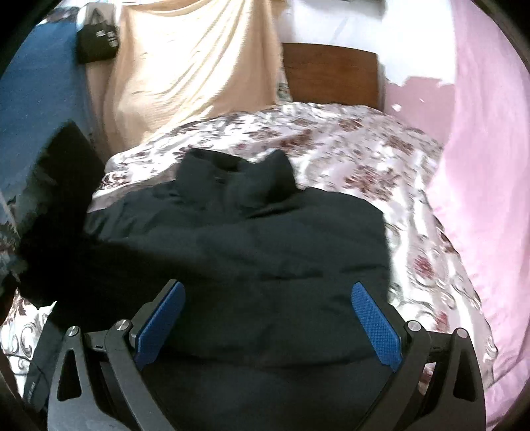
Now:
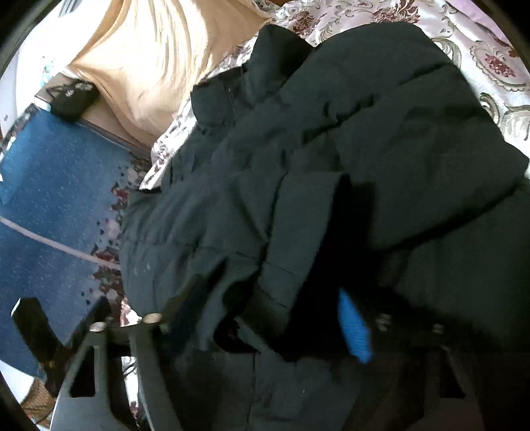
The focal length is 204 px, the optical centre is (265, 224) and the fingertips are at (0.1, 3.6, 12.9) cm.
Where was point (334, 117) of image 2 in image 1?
[288, 273]
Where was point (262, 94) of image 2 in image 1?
[240, 203]
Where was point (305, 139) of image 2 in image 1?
[261, 277]
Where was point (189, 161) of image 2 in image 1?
[146, 212]
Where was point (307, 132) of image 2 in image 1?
[264, 273]
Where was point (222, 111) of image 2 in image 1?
[200, 191]
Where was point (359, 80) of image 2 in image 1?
[319, 253]
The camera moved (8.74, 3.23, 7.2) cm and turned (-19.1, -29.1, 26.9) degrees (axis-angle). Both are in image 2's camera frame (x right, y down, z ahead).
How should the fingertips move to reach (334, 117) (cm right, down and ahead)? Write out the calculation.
Match in image 1: (288, 273)
Lens distortion: too large to triangulate
Depth: about 15.0 cm
Right of the camera: about 5.9 cm
Down from the camera: about -9.2 cm
From the fingertips = (right, down, depth) - fingertips = (5.9, -9.2, 15.0) - (0.1, 3.6, 12.9) = (5.8, -12.8, 2.1) cm
Would the fingertips close on that exact spot? no
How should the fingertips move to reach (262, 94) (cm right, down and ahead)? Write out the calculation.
Match in image 1: (240, 203)
Lens distortion: large, but it mostly cancels out here
With the camera's turn undone = (240, 203) rotated by (19.1, 29.1, -26.9) degrees = (321, 116)
Parallax in x = 321 - 262 = 59 px
Pixels from centre = 321 - 265 = 56 px
Depth = (focal length * move right - pixels from centre * move ahead) / parallax = (204 * 8.74 - 56 * 7.2) / 59 = (1782.96 - 403.2) / 59 = 1379.76 / 59 = 23.4 cm
Right of the camera: about -0.4 cm
Down from the camera: about -17.5 cm
From the fingertips = (right, down, depth) - fingertips = (-0.4, -17.5, 23.4) - (0.1, 3.6, 12.9) = (-0.5, -21.1, 10.5) cm
Would the fingertips close on that exact spot? no
